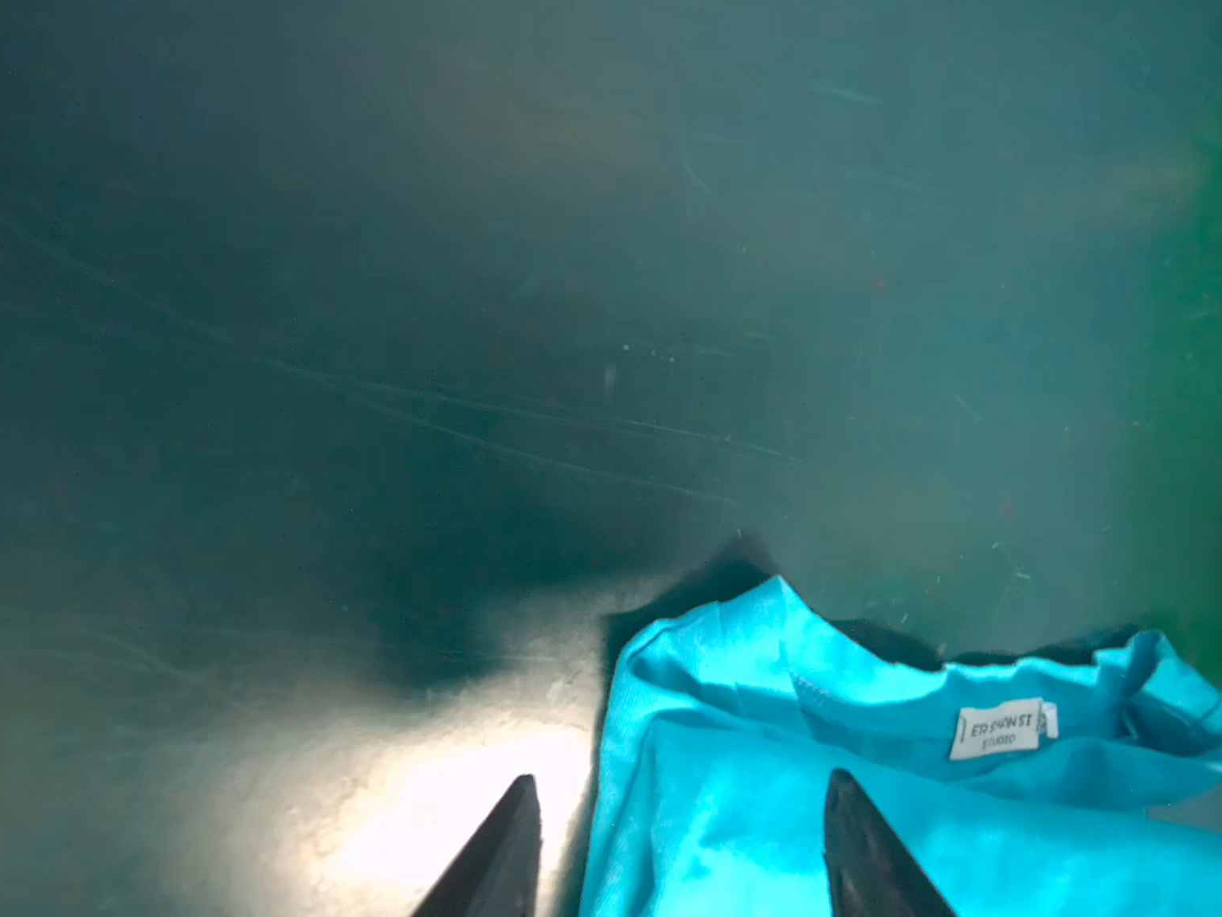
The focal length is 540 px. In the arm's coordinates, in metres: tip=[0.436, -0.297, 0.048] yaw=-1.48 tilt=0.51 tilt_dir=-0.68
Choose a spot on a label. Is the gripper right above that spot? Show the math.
Label: at (992, 729)
Spot straight below the gripper: (633, 682)
Error right in the picture ≈ 0.116 m
Error up in the picture ≈ -0.038 m
Picture right, in the arm's axes = (cos(yaw), sin(yaw)) = (cos(-1.48), sin(-1.48)) = (0.091, -0.996)
Picture up, in the arm's axes = (-sin(yaw), cos(yaw)) = (0.996, 0.091)
Move = error right × picture right + error up × picture up = 0.116 × (0.091, -0.996) + (-0.038) × (0.996, 0.091) = (-0.027, -0.119) m
New position = tip + move = (0.436, -0.297) + (-0.027, -0.119) = (0.409, -0.416) m
Distance to move = √((-0.027)² + (-0.119)²) = 0.122 m
Lined up (within 0.02 m)? 0.122 ≥ 0.02, so no
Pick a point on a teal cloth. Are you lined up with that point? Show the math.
Teal cloth: at (748, 703)
Spot straight below the gripper: (633, 682)
Error right in the picture ≈ 0.027 m
Error up in the picture ≈ -0.009 m
Picture right, in the arm's axes = (cos(yaw), sin(yaw)) = (cos(-1.48), sin(-1.48)) = (0.091, -0.996)
Picture up, in the arm's axes = (-sin(yaw), cos(yaw)) = (0.996, 0.091)
Move = error right × picture right + error up × picture up = 0.027 × (0.091, -0.996) + (-0.009) × (0.996, 0.091) = (-0.007, -0.028) m
New position = tip + move = (0.436, -0.297) + (-0.007, -0.028) = (0.429, -0.325) m
Distance to move = √((-0.007)² + (-0.028)²) = 0.029 m
Lined up (within 0.02 m)? 0.029 ≥ 0.02, so no
